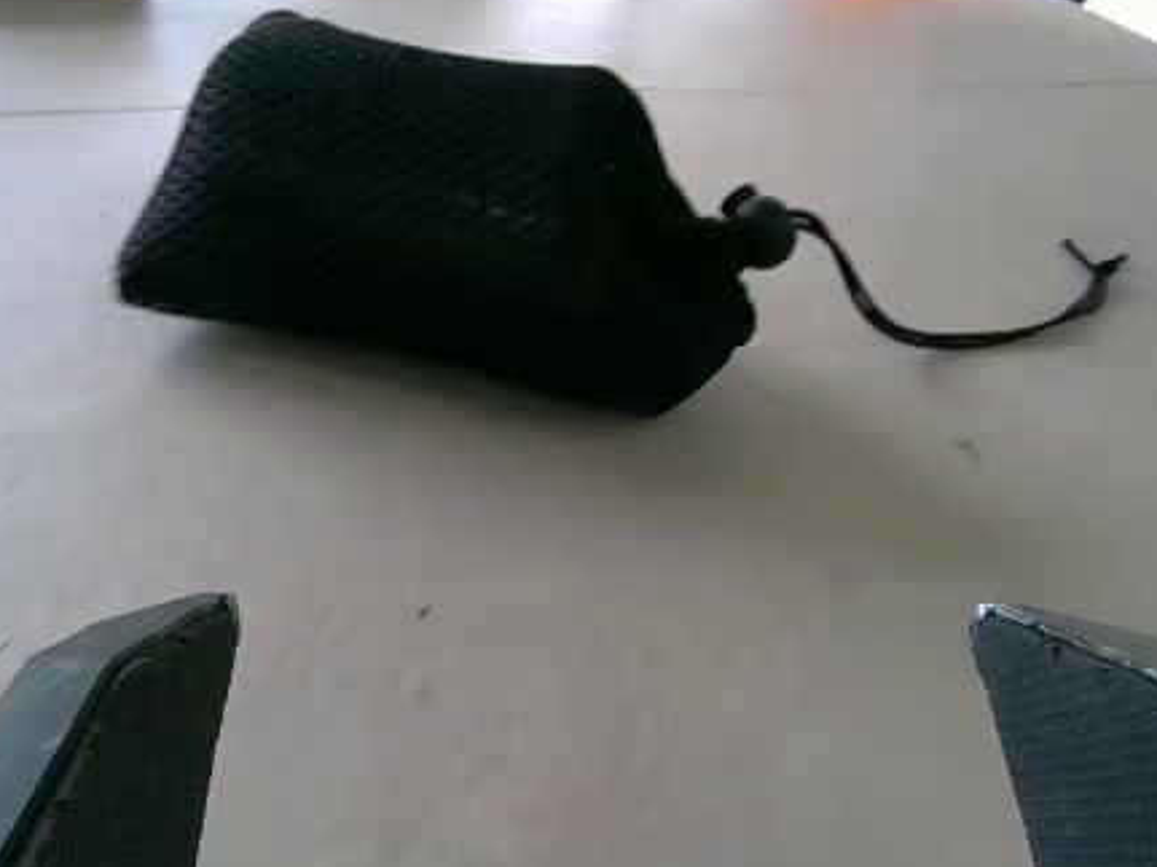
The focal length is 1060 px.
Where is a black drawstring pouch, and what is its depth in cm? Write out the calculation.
Pixel: (476, 213)
Opposite edges: (589, 404), (650, 123)
Size in the image = sqrt((650 - 589)**2 + (404 - 123)**2) = 288 px
True size ~ 6.3 cm
Depth = focal length * true size / size in the image = 1060 * 6.3 / 288 = 23.2 cm
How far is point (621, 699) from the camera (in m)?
0.179
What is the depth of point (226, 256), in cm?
22.2
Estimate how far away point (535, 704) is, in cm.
17.5
